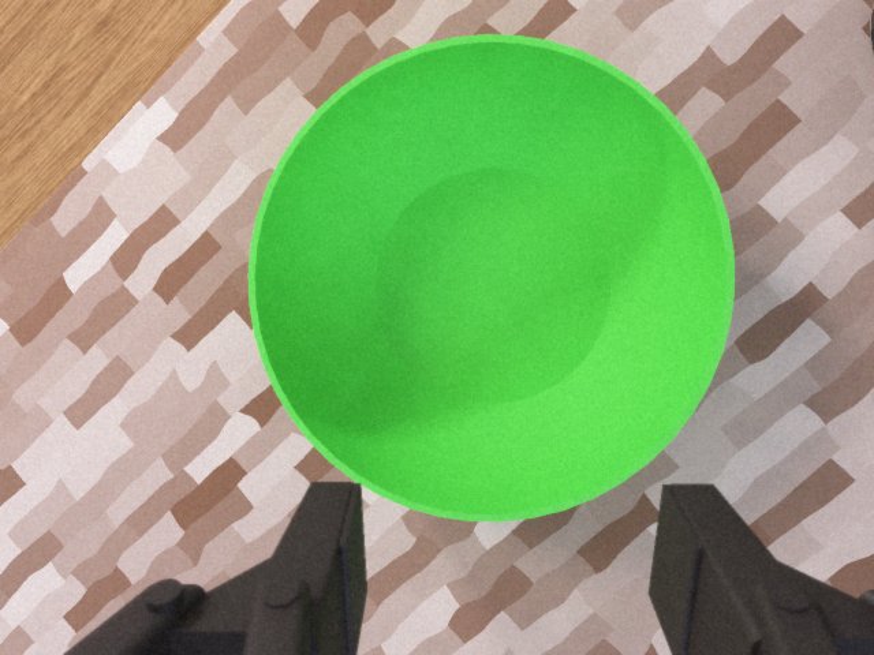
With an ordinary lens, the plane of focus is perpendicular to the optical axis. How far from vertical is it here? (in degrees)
81

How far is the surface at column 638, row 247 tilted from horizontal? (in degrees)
43

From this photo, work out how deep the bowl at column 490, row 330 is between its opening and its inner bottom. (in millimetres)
52

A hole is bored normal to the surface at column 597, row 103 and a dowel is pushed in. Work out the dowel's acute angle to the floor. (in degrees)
16

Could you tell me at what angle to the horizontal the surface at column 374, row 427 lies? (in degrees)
59

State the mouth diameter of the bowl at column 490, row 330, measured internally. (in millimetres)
147

